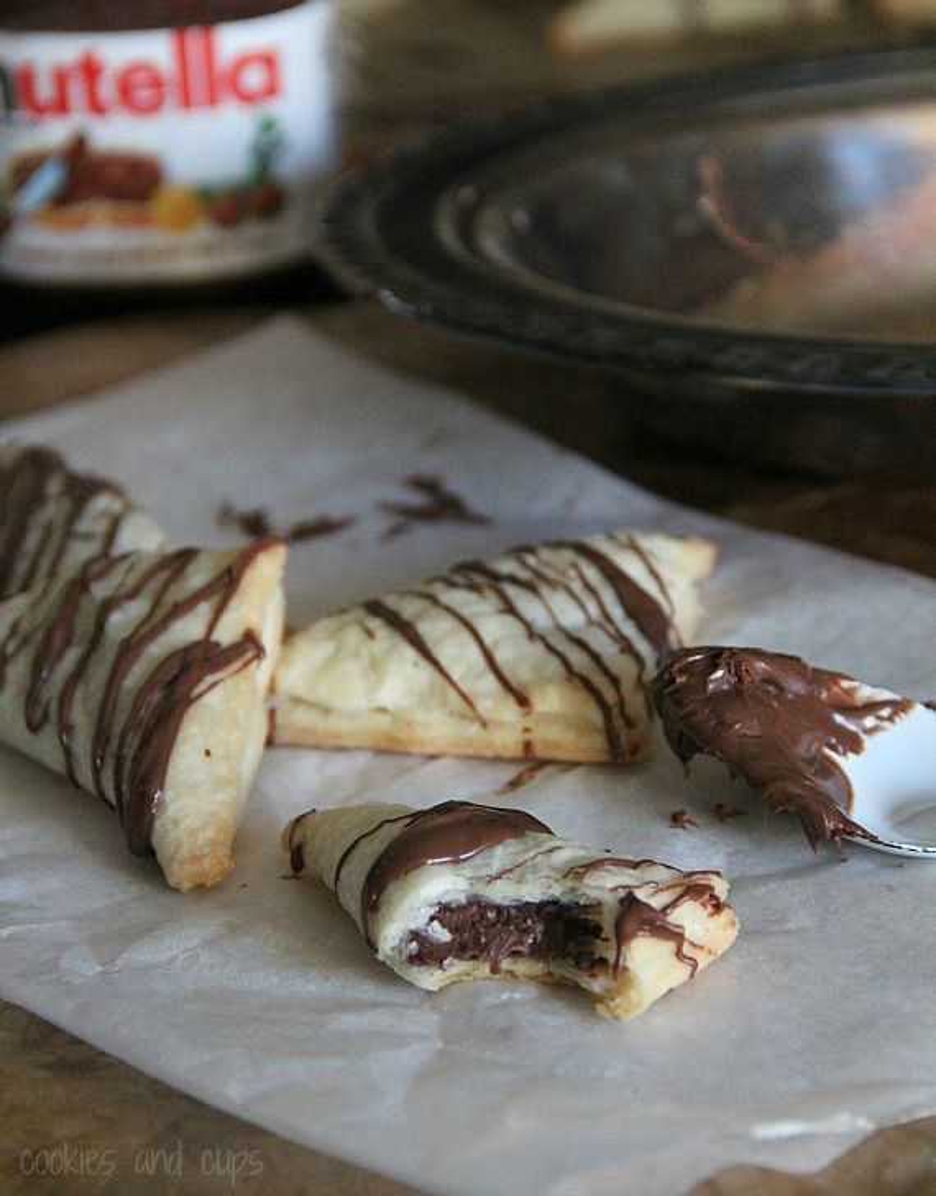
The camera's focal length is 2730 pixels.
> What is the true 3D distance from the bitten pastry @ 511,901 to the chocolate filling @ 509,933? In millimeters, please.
6 millimetres
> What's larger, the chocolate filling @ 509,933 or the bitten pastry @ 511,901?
the bitten pastry
